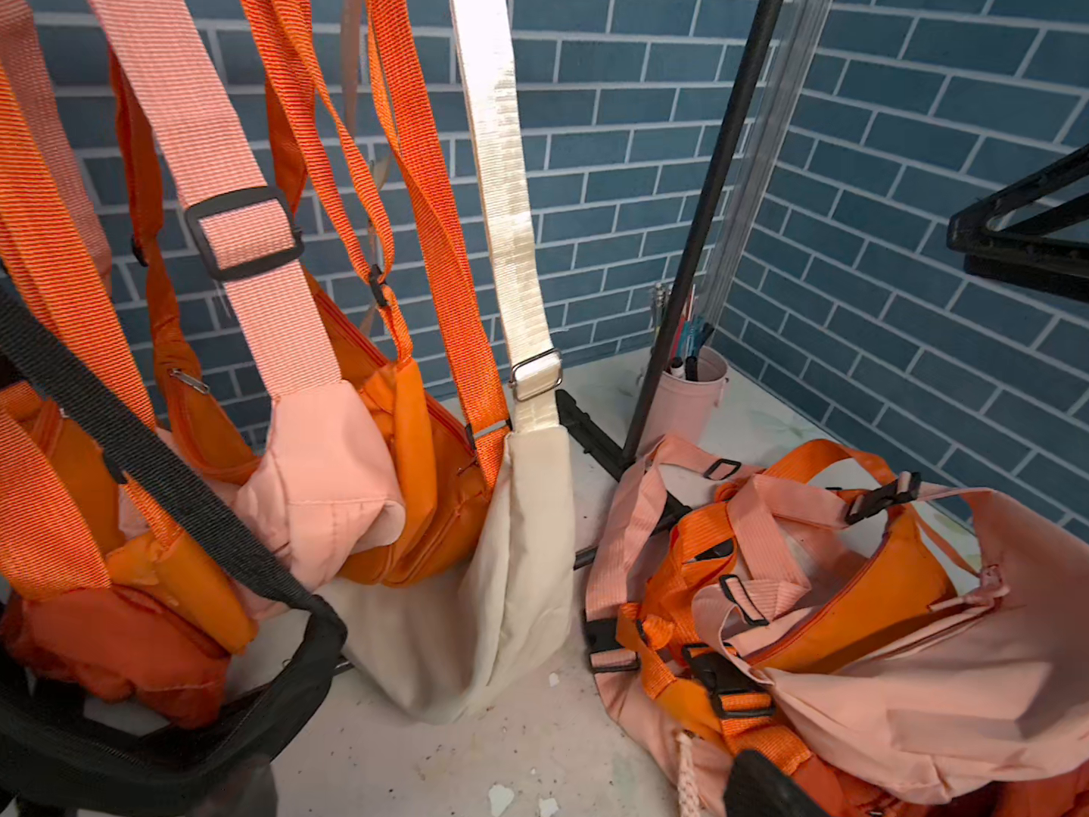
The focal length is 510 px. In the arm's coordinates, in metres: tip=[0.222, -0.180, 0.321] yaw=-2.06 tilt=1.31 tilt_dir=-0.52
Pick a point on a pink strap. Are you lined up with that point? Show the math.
Pink strap: at (172, 85)
Spot straight below the gripper: below the image
Error right in the image ≈ -0.137 m
Error up in the image ≈ 0.210 m
Image right, in the arm's axes = (cos(yaw), sin(yaw)) = (cos(-2.06), sin(-2.06)) = (-0.470, -0.883)
Image up, in the arm's axes = (-sin(yaw), cos(yaw)) = (0.883, -0.470)
Move = error right · image right + error up · image up = -0.137 · (-0.470, -0.883) + 0.210 · (0.883, -0.470) = (0.250, 0.022) m
Goal = tip + move = (0.222, -0.180) + (0.250, 0.022) = (0.472, -0.158) m
Distance to move = √(0.250² + 0.022²) = 0.251 m
Lined up (within 0.02 m)? 0.251 ≥ 0.02, so no
